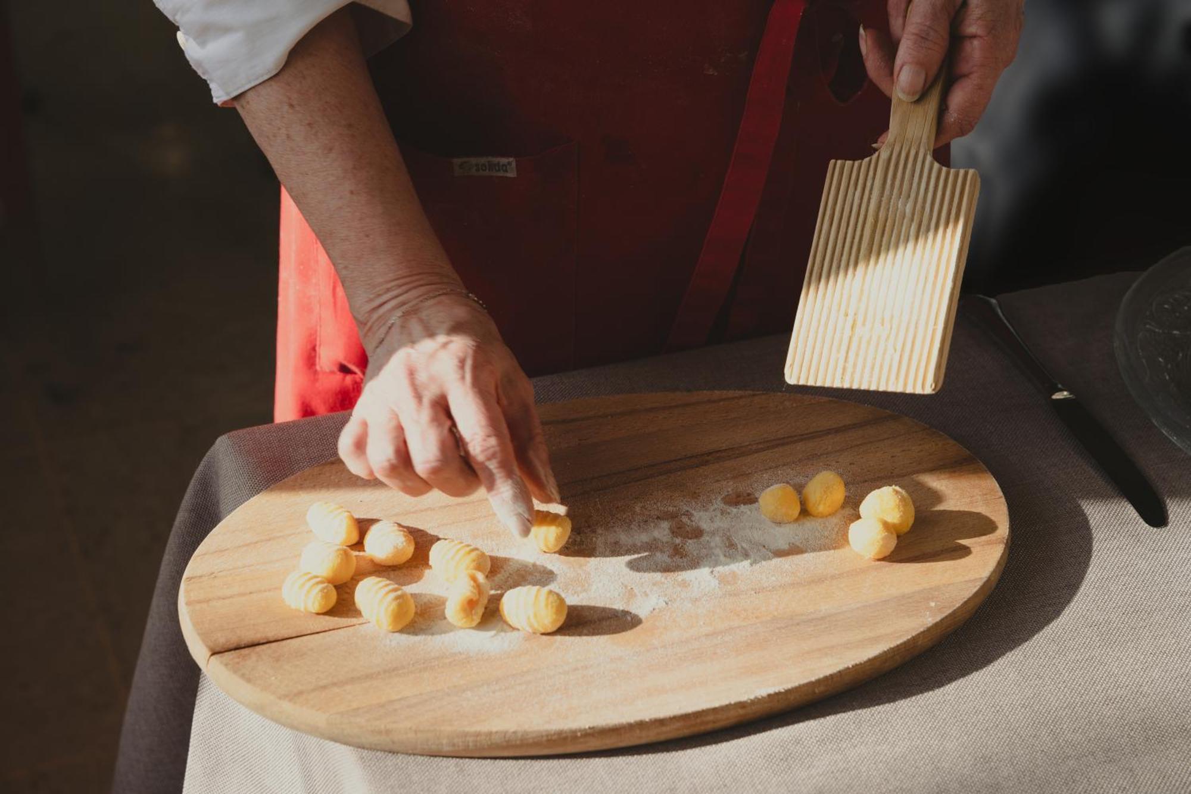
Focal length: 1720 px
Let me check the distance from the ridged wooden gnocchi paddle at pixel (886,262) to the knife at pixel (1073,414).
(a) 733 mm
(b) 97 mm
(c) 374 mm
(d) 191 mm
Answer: (d) 191 mm
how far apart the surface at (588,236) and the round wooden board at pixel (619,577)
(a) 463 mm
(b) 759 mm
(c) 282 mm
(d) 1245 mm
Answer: (c) 282 mm
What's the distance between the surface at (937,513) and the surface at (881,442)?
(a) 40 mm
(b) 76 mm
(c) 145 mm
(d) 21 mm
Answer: (b) 76 mm
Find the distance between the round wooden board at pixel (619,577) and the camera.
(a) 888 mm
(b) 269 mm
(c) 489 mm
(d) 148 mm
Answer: (a) 888 mm
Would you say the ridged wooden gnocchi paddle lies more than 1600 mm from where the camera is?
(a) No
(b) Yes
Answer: (a) No
